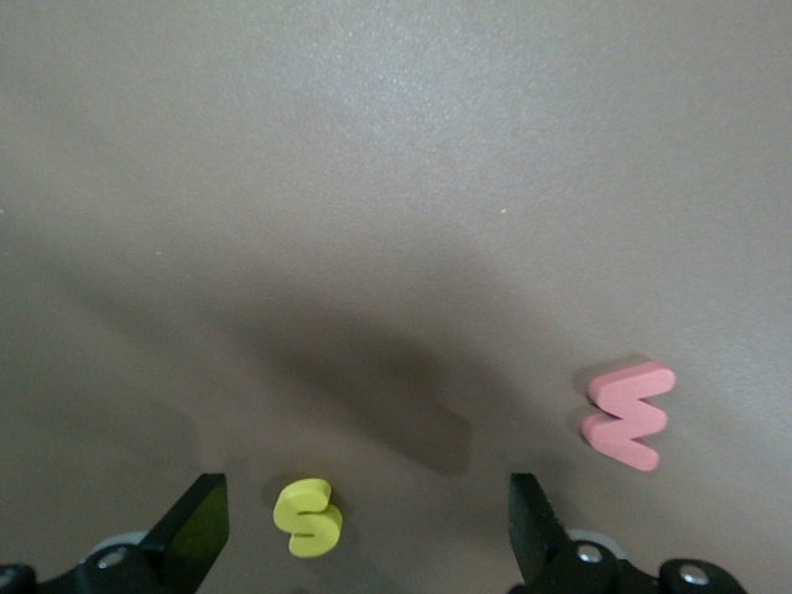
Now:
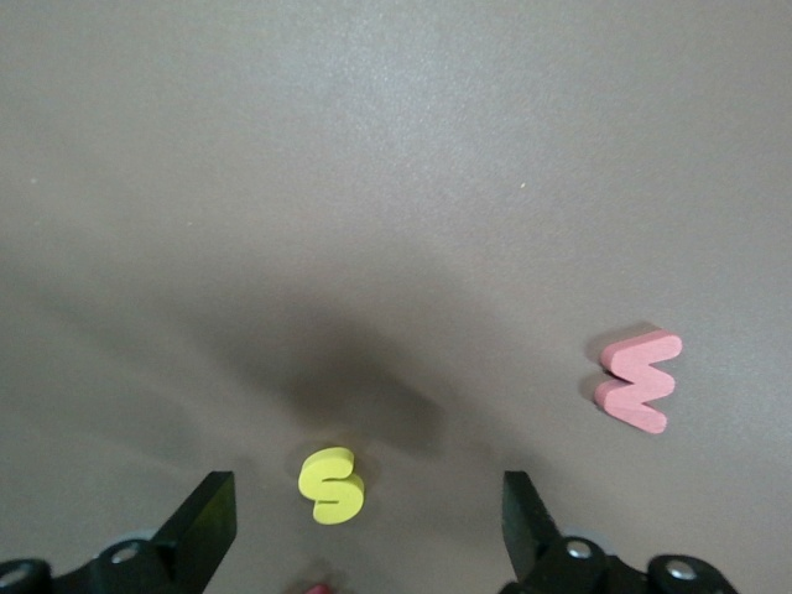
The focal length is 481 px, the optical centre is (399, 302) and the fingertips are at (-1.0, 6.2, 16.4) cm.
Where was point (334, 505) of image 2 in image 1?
[310, 538]
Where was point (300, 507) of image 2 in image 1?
[276, 539]
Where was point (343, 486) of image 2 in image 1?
[319, 520]
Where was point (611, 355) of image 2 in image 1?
[599, 388]
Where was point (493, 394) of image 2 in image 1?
[474, 427]
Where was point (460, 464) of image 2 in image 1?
[442, 497]
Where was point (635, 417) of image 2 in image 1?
[624, 454]
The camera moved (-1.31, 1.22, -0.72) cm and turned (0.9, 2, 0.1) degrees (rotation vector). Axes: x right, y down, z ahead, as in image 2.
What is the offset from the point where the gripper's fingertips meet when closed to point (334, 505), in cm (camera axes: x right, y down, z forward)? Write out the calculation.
Match in image 1: (310, 538)
Lens distortion: small
Corrected for the turn = (310, 538) rotated by (-0.9, -2, -0.1) degrees = (292, 549)
Parallax in y = 549 - 505 = 44 px
Pixels from centre = 549 - 302 = 247 px
Depth = (focal length * move down - pixels from centre * move ahead) / parallax = (481 * 1.22 - 247 * (-0.72)) / 44 = (586.82 - (-177.84)) / 44 = 764.66 / 44 = 17.4 cm
Right of the camera = (x - centre x) * depth / focal length = (334 - 399) * 17.4 / 481 = -2.4 cm
Down from the camera = (y - centre y) * depth / focal length = (505 - 302) * 17.4 / 481 = 7.3 cm
Offset = (right, down, depth) - fingertips = (-2.4, 7.3, 17.4) - (-1.0, 6.2, 16.4) = (-1.4, 1.1, 1.0) cm
Would the fingertips close on that exact spot? maybe
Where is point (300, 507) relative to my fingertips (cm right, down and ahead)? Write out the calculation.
Match in image 1: (276, 539)
Lens distortion: small
Corrected for the turn = (276, 539) rotated by (-0.9, -2, -0.1) degrees = (257, 551)
Parallax in y = 551 - 507 = 44 px
Pixels from centre = 551 - 302 = 249 px
Depth = (focal length * move down - pixels from centre * move ahead) / parallax = (481 * 1.22 - 249 * (-0.72)) / 44 = (586.82 - (-179.28)) / 44 = 766.1 / 44 = 17.4 cm
Right of the camera = (x - centre x) * depth / focal length = (300 - 399) * 17.4 / 481 = -3.6 cm
Down from the camera = (y - centre y) * depth / focal length = (507 - 302) * 17.4 / 481 = 7.4 cm
Offset = (right, down, depth) - fingertips = (-3.6, 7.4, 17.4) - (-1.0, 6.2, 16.4) = (-2.6, 1.2, 1.0) cm
Would the fingertips close on that exact spot? maybe
